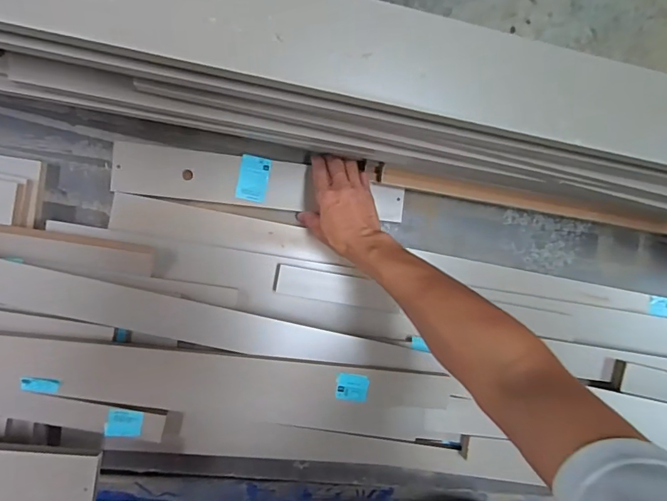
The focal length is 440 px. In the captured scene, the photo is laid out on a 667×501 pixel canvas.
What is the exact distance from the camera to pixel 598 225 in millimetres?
724

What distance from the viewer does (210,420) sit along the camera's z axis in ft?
1.92

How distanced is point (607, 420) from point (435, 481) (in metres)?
0.42

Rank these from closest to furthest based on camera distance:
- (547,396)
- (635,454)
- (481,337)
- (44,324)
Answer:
(635,454) → (547,396) → (481,337) → (44,324)

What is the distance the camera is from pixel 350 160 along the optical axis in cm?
58.9

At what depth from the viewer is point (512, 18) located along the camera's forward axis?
1.35 metres

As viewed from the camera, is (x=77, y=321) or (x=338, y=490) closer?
(x=77, y=321)

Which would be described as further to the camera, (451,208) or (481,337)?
(451,208)

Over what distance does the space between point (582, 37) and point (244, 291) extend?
1.41 m

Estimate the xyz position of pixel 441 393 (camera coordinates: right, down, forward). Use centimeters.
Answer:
(14.0, 18.5, 58.0)

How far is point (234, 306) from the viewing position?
579mm

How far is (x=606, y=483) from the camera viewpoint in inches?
10.43

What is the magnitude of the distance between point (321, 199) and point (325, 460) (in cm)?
37.7

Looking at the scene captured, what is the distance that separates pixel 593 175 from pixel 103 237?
1.882ft

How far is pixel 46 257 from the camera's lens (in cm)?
52.4

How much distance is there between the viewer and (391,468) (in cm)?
65.0

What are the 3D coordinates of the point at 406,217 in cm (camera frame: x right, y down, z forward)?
(11.1, -5.0, 68.0)

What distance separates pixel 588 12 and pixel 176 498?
1.69 meters

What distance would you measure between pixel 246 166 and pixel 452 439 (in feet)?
1.59

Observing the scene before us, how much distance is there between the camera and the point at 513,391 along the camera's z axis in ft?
1.18

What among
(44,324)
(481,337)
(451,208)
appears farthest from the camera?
(451,208)

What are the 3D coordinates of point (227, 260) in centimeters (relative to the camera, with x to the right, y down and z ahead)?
(-14.5, 1.3, 59.5)
